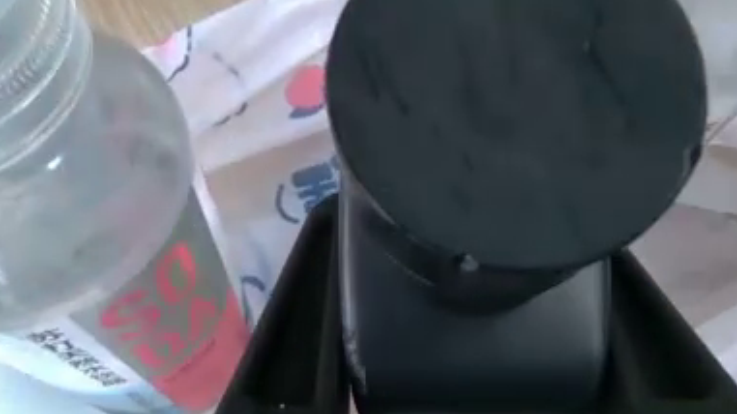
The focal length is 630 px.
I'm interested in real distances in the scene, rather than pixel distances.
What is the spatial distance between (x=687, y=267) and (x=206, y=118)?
0.716 ft

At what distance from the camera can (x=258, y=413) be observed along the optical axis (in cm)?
7.8

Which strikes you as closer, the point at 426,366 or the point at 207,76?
the point at 426,366

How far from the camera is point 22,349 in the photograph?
10.6 centimetres

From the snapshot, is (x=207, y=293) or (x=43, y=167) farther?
(x=207, y=293)

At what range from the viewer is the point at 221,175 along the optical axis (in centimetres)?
26.6

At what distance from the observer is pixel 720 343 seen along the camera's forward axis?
0.182m

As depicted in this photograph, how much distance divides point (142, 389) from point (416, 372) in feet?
0.259

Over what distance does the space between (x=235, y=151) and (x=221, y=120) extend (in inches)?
0.54

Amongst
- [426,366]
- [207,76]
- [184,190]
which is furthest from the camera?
[207,76]

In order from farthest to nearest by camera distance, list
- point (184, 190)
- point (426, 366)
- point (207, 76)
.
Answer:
point (207, 76), point (184, 190), point (426, 366)

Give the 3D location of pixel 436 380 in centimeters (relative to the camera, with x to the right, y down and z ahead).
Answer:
(0.9, 2.3, 8.2)

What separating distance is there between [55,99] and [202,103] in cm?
18.8

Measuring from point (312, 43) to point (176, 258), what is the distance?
0.189 metres

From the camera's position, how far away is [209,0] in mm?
331

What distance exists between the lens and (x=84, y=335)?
0.347 ft

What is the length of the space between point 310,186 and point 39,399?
0.150m

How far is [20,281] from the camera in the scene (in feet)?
0.302

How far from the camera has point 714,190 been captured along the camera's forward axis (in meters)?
0.282

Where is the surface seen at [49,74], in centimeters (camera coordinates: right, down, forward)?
(-3.7, -1.5, 7.6)

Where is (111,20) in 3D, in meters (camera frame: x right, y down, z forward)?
(-0.127, -0.092, 0.322)

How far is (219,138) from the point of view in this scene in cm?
26.6

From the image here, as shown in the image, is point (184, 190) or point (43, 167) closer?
point (43, 167)
